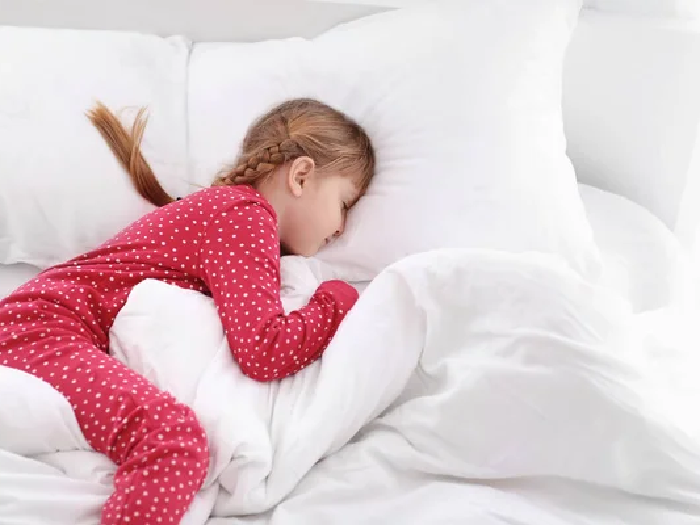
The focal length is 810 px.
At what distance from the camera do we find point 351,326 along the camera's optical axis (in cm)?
100

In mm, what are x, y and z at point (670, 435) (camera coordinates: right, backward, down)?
(342, -876, 184)

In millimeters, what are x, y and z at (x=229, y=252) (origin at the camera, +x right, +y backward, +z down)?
(-161, -1083, -13)

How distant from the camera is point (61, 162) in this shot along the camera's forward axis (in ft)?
4.11

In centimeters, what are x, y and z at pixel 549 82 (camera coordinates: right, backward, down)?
(32, -132, -29)

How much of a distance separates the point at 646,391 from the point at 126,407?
58 centimetres

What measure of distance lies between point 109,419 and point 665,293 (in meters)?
0.85

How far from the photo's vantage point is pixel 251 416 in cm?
94

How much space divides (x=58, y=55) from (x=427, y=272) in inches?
29.3

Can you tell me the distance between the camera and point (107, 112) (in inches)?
50.2

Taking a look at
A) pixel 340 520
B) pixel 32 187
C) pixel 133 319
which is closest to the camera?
pixel 340 520

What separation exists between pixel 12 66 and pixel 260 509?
848 millimetres

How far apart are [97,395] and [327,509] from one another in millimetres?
292

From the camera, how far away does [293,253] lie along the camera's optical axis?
1.26 meters

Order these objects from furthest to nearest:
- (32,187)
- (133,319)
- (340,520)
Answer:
(32,187)
(133,319)
(340,520)

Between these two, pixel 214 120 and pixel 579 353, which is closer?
pixel 579 353

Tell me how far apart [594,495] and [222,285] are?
20.3 inches

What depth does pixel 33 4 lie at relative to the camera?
58.5 inches

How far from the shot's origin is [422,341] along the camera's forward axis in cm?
100

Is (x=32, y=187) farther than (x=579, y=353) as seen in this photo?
Yes

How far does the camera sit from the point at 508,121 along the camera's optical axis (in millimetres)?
1261

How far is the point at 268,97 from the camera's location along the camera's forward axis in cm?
135

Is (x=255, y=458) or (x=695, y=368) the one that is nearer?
(x=255, y=458)
